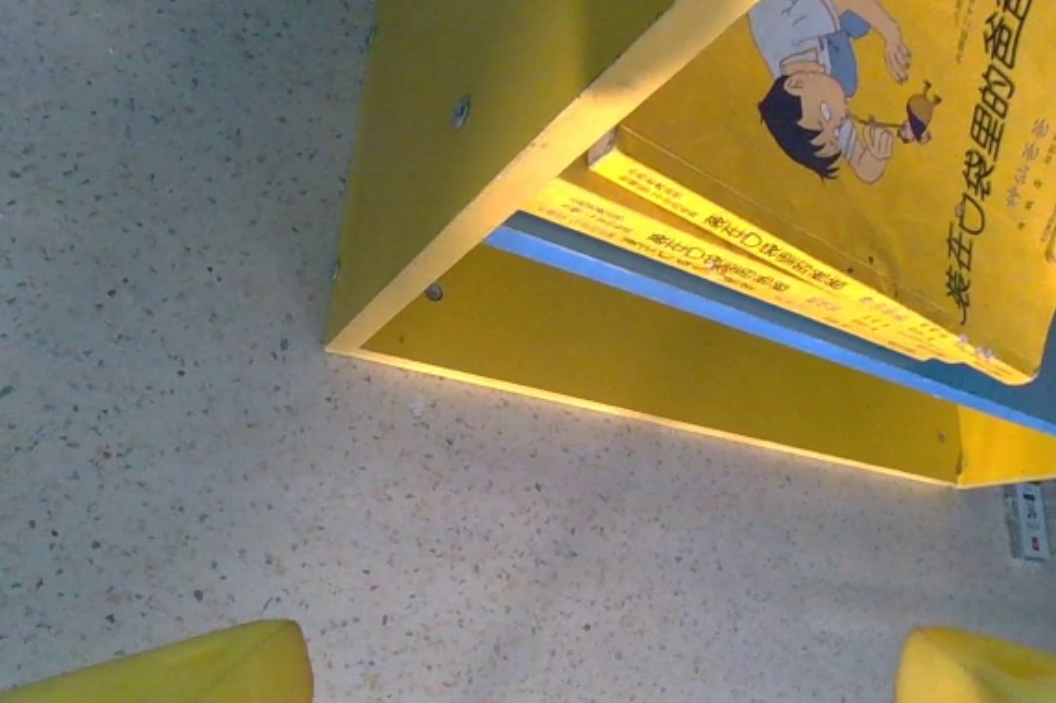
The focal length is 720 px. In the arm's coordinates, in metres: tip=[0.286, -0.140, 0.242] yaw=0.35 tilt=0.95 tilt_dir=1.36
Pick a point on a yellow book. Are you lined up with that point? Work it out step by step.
Yellow book: at (892, 133)
Where the gripper would land if lowered vertically: (240, 626)
Gap right in the picture ≈ 0.144 m
Gap up in the picture ≈ 0.162 m
Picture right, in the arm's axes = (cos(yaw), sin(yaw)) = (cos(0.35), sin(0.35)) = (0.939, 0.343)
Picture up, in the arm's axes = (-sin(yaw), cos(yaw)) = (-0.343, 0.939)
Move = gap right × picture right + gap up × picture up = 0.144 × (0.939, 0.343) + 0.162 × (-0.343, 0.939) = (0.080, 0.202) m
Target = tip + move = (0.286, -0.140) + (0.080, 0.202) = (0.366, 0.062) m
Distance to move = √(0.080² + 0.202²) = 0.217 m
Lined up (within 0.02 m)? 0.217 ≥ 0.02, so no
